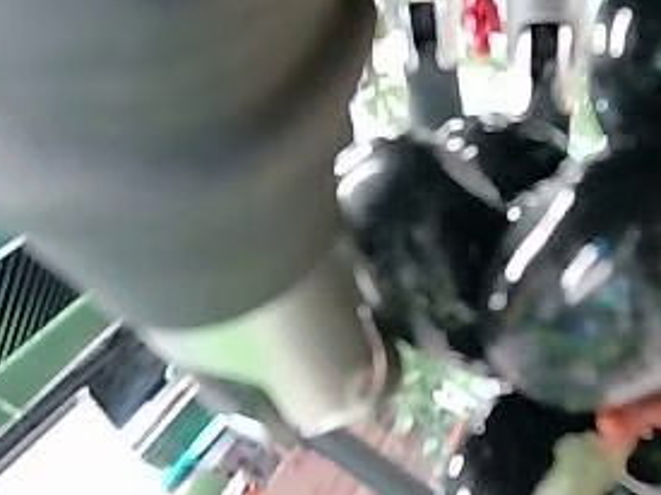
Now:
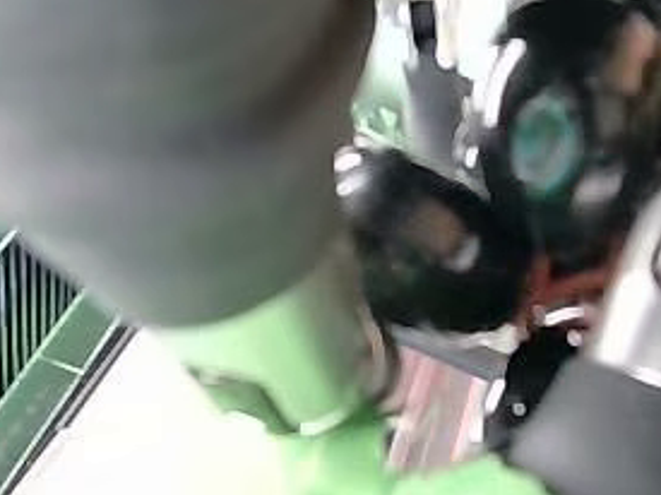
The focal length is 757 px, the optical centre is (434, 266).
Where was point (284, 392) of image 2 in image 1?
on the gripper
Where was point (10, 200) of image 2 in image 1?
on the gripper
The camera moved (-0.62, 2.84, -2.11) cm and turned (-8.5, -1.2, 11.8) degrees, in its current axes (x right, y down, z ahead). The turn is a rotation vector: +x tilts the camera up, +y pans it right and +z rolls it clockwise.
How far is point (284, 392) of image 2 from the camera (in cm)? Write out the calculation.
Same point in image 1: it moves with the camera, so can't triangulate
Depth ≈ 8.5 cm
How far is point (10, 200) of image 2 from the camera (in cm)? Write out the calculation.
Same point in image 1: it moves with the camera, so can't triangulate
Depth ≈ 5.9 cm
